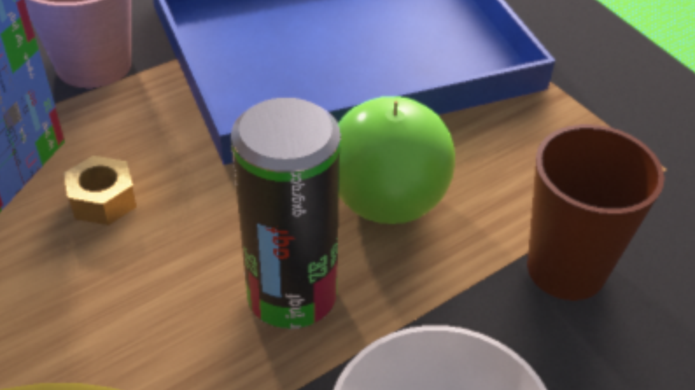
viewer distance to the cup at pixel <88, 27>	62 centimetres
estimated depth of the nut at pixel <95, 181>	59 centimetres
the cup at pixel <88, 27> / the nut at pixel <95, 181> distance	11 centimetres
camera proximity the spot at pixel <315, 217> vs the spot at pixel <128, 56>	the spot at pixel <315, 217>
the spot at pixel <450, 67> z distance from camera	69 centimetres
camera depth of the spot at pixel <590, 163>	53 centimetres
